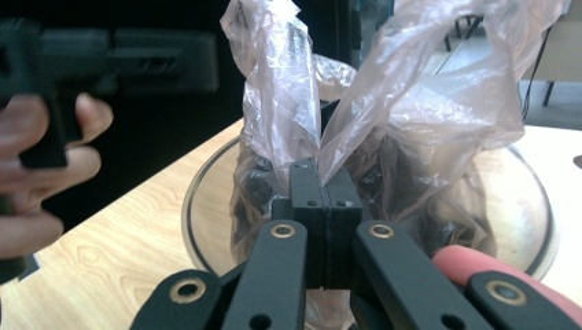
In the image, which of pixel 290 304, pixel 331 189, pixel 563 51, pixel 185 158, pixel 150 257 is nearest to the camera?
pixel 290 304

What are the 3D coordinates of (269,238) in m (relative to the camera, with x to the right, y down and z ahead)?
(-0.005, 0.017, 0.069)

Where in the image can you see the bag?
(412, 103)

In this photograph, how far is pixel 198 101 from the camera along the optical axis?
1.34 metres

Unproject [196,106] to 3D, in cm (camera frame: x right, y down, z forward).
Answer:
(-42.1, -26.1, 134.4)

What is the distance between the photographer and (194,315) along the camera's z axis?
50 mm

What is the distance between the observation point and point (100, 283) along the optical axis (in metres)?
0.32

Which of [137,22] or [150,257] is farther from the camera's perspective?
[137,22]

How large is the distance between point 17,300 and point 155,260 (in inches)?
5.74

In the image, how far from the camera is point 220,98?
1442mm

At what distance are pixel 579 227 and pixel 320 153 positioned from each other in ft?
1.05

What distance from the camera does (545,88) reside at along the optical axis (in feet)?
6.34

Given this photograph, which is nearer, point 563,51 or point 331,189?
point 331,189

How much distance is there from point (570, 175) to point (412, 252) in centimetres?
41.1

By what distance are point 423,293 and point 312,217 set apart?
0.113 ft

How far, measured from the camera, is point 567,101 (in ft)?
5.81

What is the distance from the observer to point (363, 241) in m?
0.07

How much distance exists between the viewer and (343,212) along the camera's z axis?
0.08 meters
